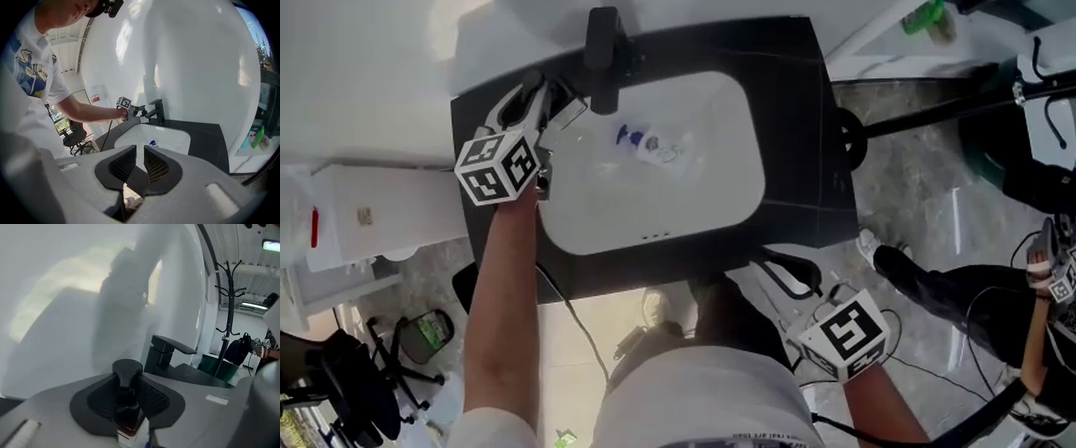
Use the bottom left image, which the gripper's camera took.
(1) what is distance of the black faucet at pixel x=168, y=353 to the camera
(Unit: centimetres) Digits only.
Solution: 17.8
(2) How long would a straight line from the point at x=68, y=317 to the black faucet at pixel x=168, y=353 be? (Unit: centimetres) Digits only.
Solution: 20.3
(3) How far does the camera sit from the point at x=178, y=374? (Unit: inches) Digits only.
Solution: 6.5
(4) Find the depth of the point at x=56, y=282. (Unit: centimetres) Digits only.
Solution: 7.5
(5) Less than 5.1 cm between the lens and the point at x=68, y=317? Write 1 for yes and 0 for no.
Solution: 0
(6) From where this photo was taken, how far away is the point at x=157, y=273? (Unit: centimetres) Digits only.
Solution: 20.6
